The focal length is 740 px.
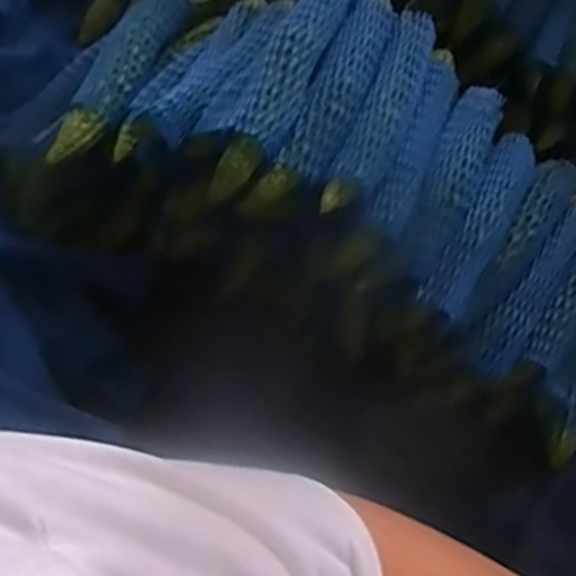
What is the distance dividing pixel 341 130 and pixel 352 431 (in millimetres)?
339

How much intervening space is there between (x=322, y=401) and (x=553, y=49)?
1.619 feet

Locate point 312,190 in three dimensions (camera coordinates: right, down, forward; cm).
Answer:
(2.3, -9.2, 69.3)

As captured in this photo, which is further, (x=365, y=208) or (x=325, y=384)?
(x=325, y=384)

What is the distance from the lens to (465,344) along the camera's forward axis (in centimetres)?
75.7

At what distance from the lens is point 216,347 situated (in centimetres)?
86.5

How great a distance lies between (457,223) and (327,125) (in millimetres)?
159

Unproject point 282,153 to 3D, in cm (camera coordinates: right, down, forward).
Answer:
(-0.5, -12.5, 68.4)

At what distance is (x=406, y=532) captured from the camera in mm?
298

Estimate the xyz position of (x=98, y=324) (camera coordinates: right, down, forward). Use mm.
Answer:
(-215, 40, 862)

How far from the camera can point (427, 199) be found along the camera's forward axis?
2.365 ft

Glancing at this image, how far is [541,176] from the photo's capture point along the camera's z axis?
0.794 m

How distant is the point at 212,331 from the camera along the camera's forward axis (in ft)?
2.837

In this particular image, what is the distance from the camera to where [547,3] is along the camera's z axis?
2.818 feet

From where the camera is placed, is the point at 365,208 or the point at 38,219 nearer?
the point at 365,208

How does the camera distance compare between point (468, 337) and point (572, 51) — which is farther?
point (572, 51)

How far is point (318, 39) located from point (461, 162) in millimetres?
188

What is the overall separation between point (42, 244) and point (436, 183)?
0.469 m

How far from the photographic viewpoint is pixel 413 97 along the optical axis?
2.458 feet

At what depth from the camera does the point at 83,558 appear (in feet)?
0.555

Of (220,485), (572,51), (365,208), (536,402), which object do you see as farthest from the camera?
(572,51)

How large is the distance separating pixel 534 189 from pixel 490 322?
6.12 inches

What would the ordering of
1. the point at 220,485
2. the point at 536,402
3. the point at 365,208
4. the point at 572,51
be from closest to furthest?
the point at 220,485 < the point at 365,208 < the point at 536,402 < the point at 572,51
